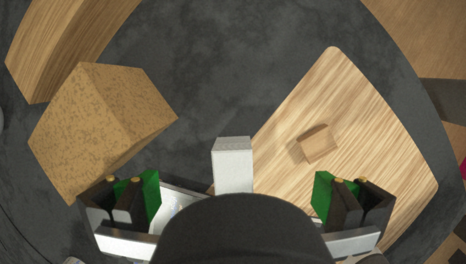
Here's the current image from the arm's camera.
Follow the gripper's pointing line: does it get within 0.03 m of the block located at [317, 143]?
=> no
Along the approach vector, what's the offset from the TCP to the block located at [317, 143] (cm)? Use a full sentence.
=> Looking down the gripper's axis, the fingertips are behind the block located at [317, 143] by 3.9 cm.
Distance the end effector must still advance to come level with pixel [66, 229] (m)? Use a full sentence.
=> To be level with pixel [66, 229], the gripper must still advance 0.058 m.
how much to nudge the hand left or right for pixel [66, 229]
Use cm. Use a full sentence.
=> The horizontal offset in the image from the tool tip to pixel [66, 229] is 21.4 cm to the left.
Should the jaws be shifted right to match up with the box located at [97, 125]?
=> no
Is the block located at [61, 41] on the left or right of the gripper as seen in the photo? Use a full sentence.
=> To grasp the block located at [61, 41], the jaws have to slide left.
